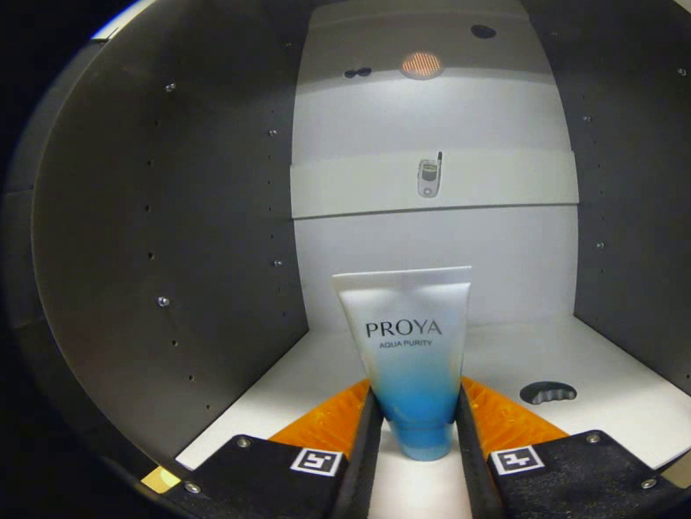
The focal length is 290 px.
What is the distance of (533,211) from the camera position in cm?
25.4

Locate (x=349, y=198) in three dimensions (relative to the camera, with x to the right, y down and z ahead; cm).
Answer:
(0.2, -7.5, 30.6)

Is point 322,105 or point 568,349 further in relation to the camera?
point 322,105

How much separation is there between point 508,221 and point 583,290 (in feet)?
0.425

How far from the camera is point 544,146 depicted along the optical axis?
0.242 metres

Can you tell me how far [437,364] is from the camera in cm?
9.9

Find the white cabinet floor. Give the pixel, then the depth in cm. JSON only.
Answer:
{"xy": [618, 423], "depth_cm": 8.7}

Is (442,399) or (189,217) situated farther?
(189,217)

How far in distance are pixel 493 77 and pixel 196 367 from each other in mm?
442

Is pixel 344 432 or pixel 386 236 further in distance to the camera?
pixel 386 236

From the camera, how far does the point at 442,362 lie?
0.100 metres

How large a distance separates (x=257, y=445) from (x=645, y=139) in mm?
312

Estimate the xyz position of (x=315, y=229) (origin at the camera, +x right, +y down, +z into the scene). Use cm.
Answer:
(-3.5, -3.9, 32.4)

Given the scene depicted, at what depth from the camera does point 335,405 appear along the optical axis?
113 mm

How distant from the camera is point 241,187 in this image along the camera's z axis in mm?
243

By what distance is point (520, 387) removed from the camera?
17.0cm

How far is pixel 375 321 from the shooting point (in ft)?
0.330

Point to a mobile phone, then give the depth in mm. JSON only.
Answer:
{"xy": [429, 176], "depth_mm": 281}

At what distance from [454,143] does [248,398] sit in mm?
343
